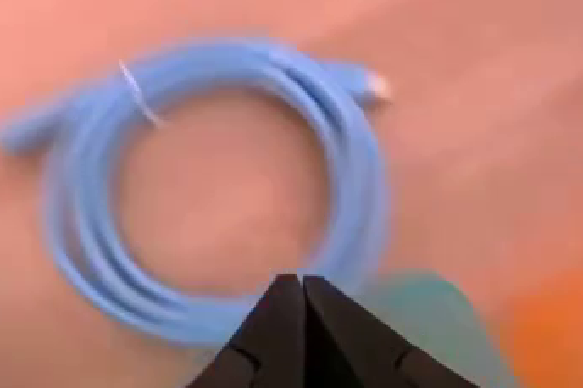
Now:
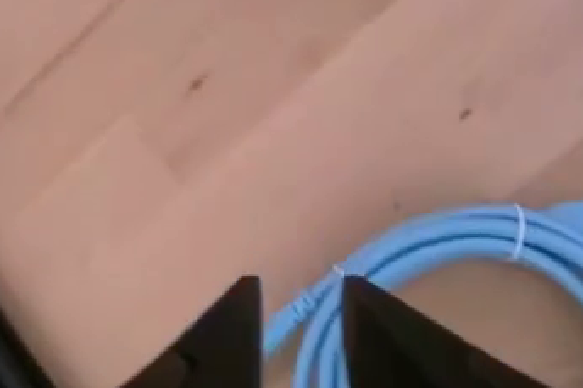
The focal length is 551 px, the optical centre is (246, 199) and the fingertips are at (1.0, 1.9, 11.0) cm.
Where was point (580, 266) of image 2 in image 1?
[334, 119]
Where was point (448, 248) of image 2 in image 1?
[230, 77]
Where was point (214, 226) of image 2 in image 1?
[21, 22]
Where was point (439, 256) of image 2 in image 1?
[222, 82]
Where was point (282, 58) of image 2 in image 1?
out of view
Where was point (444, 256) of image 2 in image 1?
[226, 82]
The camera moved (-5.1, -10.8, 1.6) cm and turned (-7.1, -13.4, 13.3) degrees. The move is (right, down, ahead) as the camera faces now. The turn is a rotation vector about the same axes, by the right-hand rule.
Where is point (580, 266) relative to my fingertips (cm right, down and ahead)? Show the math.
In image 1: (334, 119)
Lens distortion: small
With the camera's turn undone = (334, 119) rotated by (7.1, 13.4, -13.3) degrees = (446, 4)
Disparity in y = 4 - 266 = -262 px
Pixels from centre = 4 - 199 = -195 px
Depth = (focal length · move down - pixels from centre · move ahead) / disparity = (551 · (-10.8) - (-195) · 1.6) / (-262) = (-5950.8 - (-312)) / (-262) = -5638.8 / (-262) = 21.5 cm
Right of the camera ≈ 13.2 cm
Down from the camera ≈ 2.7 cm
From the fingertips = (right, down, depth) - fingertips = (13.2, 2.7, 21.5) - (1.0, 1.9, 11.0) = (12.2, 0.8, 10.5) cm
Between the fingers? no
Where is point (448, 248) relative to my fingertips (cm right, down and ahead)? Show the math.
In image 1: (230, 77)
Lens distortion: small
With the camera's turn undone = (230, 77) rotated by (7.1, 13.4, -13.3) degrees = (324, -7)
Disparity in y = -7 - 248 = -255 px
Pixels from centre = -7 - 199 = -206 px
Depth = (focal length · move down - pixels from centre · move ahead) / disparity = (551 · (-10.8) - (-206) · 1.6) / (-255) = (-5950.8 - (-329.6)) / (-255) = -5621.2 / (-255) = 22.0 cm
Right of the camera = (x - centre x) · depth / focal length = (448 - 246) · 22.0 / 551 = 8.1 cm
Down from the camera = (y - centre y) · depth / focal length = (248 - 199) · 22.0 / 551 = 2.0 cm
From the fingertips = (right, down, depth) - fingertips = (8.1, 2.0, 22.0) - (1.0, 1.9, 11.0) = (7.1, 0.1, 11.0) cm
Between the fingers? no
